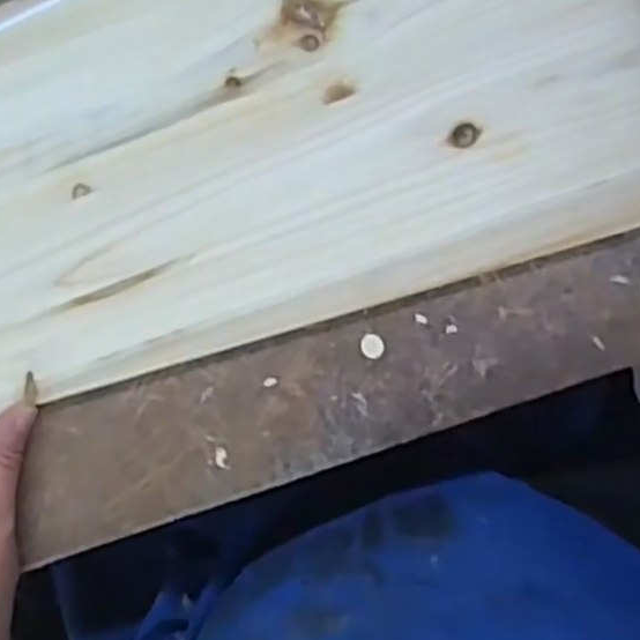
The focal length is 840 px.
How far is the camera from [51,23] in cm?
43.4

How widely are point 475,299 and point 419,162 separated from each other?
7.7 centimetres

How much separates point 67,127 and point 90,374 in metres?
0.131

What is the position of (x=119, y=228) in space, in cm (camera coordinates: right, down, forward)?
(-10.6, -4.9, 43.8)

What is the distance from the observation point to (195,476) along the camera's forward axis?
44.5 cm

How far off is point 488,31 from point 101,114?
0.205 meters

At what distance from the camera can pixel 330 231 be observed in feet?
1.416

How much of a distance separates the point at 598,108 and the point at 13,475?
13.85 inches

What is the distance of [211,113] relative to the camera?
43.3 centimetres

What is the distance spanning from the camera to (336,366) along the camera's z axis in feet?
1.455

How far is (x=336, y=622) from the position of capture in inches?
15.10

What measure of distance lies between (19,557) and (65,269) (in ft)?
0.505

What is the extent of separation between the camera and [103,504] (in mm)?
442

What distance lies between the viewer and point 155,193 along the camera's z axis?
43.5cm

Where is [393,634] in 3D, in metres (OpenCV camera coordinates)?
(0.030, 0.133, 0.363)

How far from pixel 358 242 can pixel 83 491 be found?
7.73 inches

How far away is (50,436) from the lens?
0.447 m

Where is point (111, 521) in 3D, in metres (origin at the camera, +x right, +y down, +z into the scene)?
(-0.111, 0.106, 0.442)
